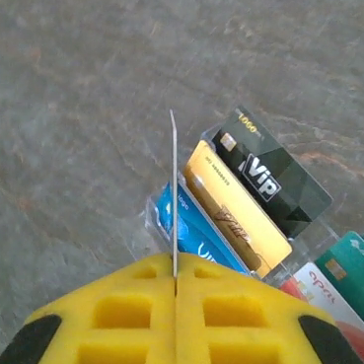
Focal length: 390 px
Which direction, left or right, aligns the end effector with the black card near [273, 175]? right
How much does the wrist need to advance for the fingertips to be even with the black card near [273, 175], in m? 0.137 m in the pointing direction.
